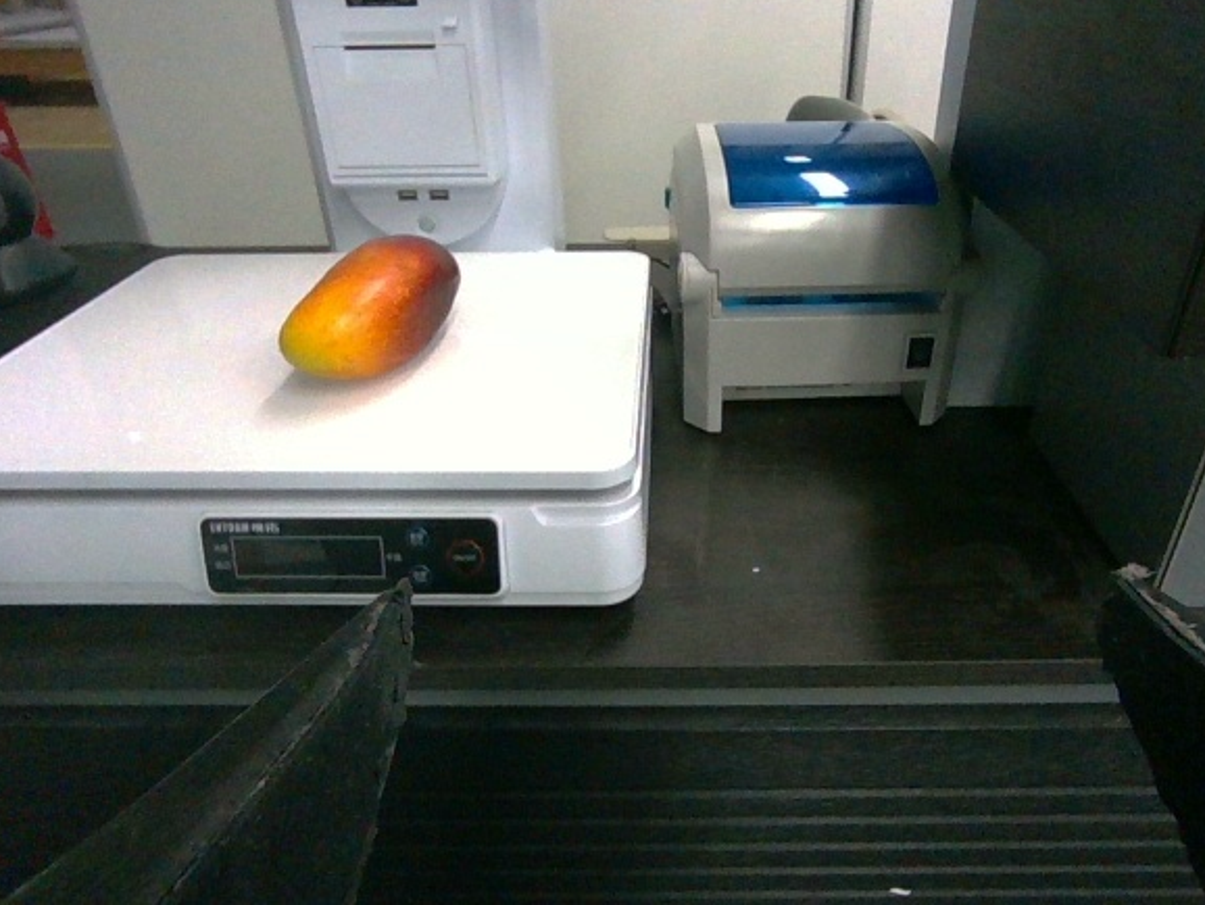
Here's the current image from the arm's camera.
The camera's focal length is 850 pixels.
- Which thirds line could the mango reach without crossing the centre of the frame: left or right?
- Left
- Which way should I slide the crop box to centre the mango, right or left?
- Left
